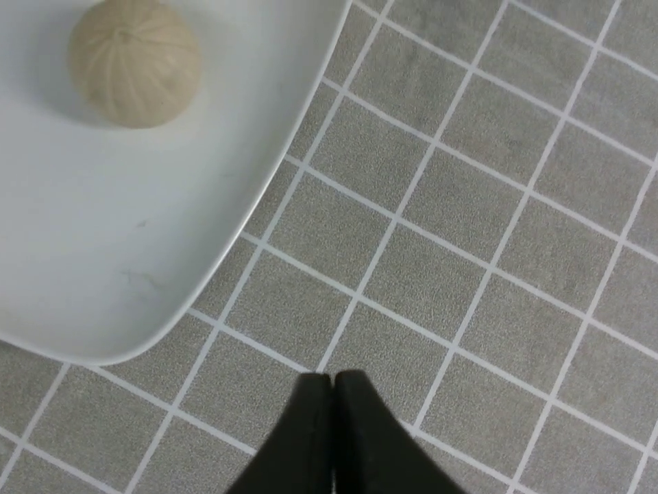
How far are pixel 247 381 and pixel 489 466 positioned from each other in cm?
11.4

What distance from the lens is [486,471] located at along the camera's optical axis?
27.8cm

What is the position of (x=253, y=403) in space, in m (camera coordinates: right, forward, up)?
(-0.033, 0.272, -0.069)

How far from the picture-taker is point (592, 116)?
310 mm

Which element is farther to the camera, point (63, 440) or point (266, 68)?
point (266, 68)

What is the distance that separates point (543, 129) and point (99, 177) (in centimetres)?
20.8

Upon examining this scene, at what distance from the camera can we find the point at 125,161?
271 mm

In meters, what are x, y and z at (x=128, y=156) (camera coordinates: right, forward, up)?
(-0.088, 0.272, 0.040)

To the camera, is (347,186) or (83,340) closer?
(83,340)

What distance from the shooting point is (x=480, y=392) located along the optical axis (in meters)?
0.283

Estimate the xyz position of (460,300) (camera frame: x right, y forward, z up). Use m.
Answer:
(0.061, 0.289, -0.025)

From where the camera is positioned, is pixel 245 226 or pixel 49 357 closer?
pixel 49 357

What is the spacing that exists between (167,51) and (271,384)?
0.479 ft

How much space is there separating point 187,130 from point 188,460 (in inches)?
5.73

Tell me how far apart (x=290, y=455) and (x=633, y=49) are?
0.308m

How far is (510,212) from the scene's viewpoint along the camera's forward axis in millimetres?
298

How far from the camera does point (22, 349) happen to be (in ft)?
0.870

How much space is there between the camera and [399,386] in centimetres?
28.0

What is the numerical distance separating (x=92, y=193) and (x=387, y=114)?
5.53 inches

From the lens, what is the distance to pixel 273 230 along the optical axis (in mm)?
284

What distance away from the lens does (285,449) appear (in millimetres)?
86
